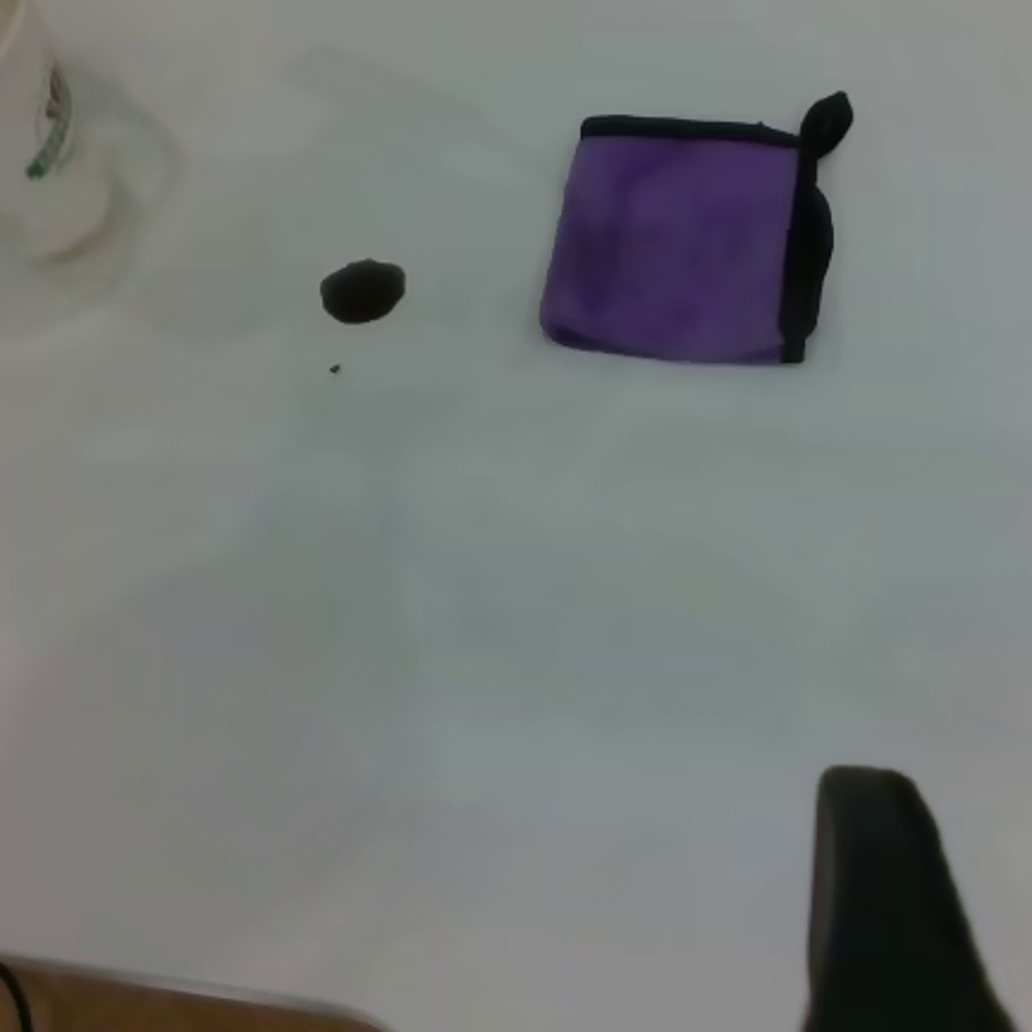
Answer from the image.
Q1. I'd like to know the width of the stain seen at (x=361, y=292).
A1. Around 35mm

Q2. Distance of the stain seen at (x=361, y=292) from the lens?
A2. Around 609mm

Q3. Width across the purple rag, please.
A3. Around 113mm

